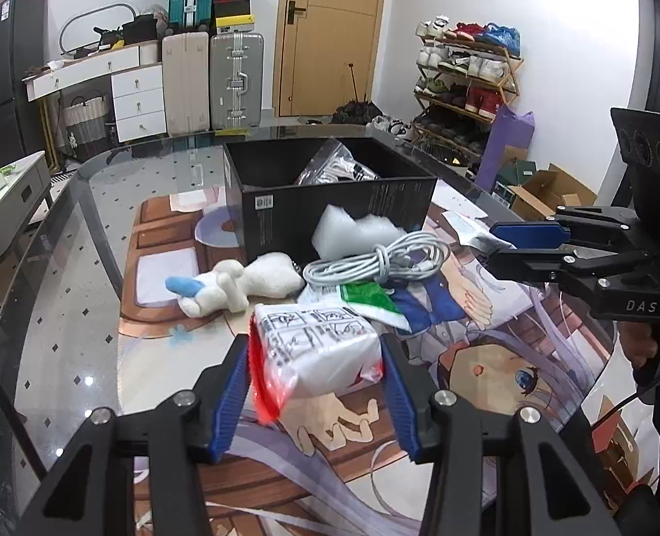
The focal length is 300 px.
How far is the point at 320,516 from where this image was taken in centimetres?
11.1

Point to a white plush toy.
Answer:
[241,281]

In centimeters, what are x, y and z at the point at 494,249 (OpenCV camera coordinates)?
(9.4, -1.0, 15.2)

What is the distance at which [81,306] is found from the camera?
19.7cm

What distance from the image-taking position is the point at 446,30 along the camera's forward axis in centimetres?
125.9

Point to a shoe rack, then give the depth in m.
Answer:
(469, 87), 1.347 m

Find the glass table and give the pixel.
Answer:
(52, 281)

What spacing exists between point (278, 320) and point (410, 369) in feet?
0.175

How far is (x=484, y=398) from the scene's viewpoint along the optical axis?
17.3 cm

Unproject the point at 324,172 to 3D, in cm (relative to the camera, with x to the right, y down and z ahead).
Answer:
(-0.5, -10.3, 31.1)

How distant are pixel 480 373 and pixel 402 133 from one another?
2.131 m

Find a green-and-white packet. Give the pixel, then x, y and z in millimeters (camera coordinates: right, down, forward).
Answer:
[362,295], at (21, 18, 192)

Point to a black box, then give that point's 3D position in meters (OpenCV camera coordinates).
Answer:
[333,198], at (0.003, -0.053, 0.225)

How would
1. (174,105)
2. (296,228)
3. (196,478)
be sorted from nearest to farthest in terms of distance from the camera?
(196,478) < (296,228) < (174,105)

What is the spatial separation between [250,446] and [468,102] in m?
1.822

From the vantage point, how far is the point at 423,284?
25.6 cm

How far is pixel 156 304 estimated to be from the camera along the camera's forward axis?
0.200 metres

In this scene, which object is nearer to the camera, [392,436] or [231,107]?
[392,436]

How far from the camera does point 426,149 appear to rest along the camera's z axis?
44.78 inches

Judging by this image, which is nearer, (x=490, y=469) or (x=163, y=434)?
(x=163, y=434)

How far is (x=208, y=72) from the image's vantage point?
148.0 cm

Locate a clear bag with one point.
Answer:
(333, 169)

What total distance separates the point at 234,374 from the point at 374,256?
0.156 meters
